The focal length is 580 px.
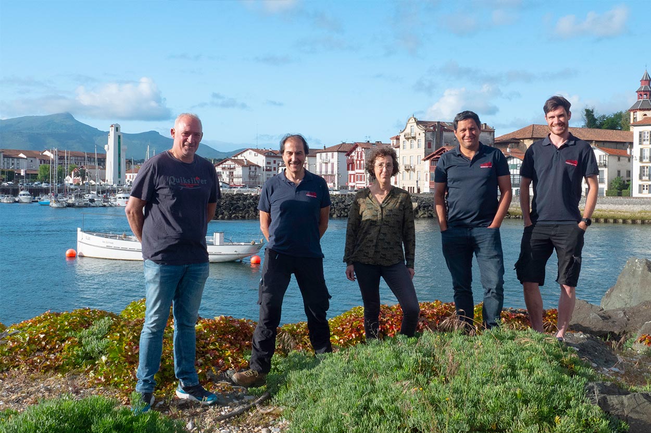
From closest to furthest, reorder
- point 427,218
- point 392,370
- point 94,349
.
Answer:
1. point 392,370
2. point 94,349
3. point 427,218

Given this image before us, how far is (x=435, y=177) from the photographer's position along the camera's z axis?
6031 millimetres

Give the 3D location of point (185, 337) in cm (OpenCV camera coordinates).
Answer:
(-122, 104, 498)

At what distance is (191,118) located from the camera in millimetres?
4812

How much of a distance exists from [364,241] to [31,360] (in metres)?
3.59

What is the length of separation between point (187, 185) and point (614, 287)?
357 inches

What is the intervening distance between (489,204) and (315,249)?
1.85m

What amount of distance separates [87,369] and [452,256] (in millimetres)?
3842

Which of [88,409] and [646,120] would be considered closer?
[88,409]

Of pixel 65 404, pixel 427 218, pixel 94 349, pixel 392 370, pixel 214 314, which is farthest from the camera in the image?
pixel 427 218

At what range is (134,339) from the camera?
18.7 ft

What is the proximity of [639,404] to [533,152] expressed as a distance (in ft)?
9.43

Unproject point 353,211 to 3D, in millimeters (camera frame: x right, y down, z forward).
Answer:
(291, -56, 5898)

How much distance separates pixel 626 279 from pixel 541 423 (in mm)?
7775

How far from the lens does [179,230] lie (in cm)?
471

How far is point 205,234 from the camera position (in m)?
5.08

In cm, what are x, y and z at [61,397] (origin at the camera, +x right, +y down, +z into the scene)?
(-184, 127, 402)

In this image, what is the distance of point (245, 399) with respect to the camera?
5.07m

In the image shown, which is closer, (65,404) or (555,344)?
(65,404)

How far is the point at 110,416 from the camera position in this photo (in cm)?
371

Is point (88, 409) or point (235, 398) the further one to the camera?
point (235, 398)

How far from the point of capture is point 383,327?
6.47m

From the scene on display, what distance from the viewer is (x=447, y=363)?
4.57 metres
